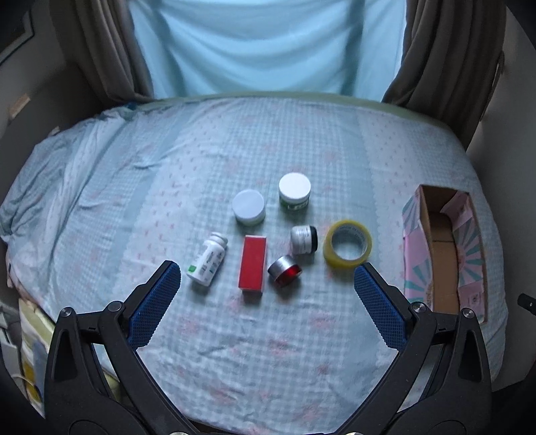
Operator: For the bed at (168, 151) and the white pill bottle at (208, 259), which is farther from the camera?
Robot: the bed
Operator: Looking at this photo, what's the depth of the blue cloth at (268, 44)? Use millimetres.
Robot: roughly 722 mm
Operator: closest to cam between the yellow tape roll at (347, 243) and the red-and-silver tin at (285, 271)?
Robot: the red-and-silver tin
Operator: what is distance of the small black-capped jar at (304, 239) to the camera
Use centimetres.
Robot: roughly 36.9 cm
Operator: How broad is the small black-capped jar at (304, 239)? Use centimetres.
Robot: roughly 5.0 cm
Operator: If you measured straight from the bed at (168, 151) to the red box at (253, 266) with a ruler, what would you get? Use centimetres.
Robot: roughly 47.3 cm
